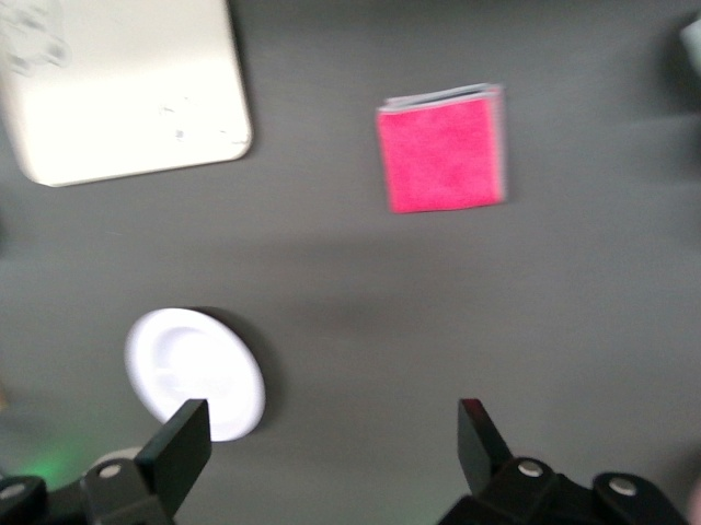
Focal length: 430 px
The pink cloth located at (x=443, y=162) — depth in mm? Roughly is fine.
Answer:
450
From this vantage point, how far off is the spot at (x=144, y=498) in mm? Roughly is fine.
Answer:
94
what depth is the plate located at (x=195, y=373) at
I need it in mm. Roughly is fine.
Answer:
657
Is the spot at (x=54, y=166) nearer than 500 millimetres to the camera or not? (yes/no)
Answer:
No.
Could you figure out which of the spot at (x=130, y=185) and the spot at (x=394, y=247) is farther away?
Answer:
spot at (x=130, y=185)
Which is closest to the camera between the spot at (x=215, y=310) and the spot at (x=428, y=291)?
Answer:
spot at (x=428, y=291)
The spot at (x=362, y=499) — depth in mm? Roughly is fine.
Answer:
636
